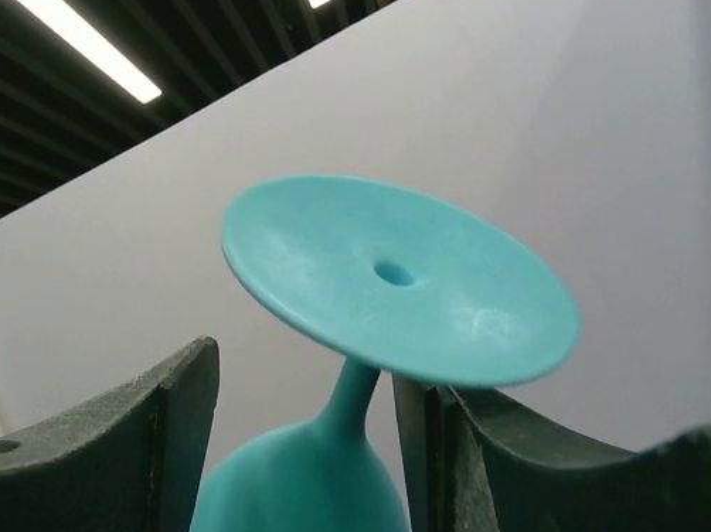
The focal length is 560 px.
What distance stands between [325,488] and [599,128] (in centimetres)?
59.4

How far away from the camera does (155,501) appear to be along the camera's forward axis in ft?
0.29

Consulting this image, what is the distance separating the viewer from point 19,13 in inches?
75.08

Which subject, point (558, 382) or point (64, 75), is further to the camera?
point (64, 75)

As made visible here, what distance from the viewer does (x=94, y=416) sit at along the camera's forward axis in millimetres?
85

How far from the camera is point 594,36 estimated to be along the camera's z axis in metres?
0.63

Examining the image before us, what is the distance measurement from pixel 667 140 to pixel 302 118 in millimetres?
407

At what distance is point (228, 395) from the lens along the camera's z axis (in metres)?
0.65

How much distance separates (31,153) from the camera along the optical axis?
2.58 metres

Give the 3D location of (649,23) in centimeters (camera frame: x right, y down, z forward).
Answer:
(32.0, -26.5, 62.1)

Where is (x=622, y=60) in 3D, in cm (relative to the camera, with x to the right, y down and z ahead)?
(29.2, -22.5, 62.2)

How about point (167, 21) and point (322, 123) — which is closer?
point (322, 123)

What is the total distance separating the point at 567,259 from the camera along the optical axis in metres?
0.61

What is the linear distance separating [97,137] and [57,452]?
2.87 m

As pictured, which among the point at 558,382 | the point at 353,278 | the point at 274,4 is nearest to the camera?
the point at 353,278

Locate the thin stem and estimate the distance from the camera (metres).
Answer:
[349, 394], 0.132 metres

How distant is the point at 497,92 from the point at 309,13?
7.004 ft

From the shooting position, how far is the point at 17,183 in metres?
2.71
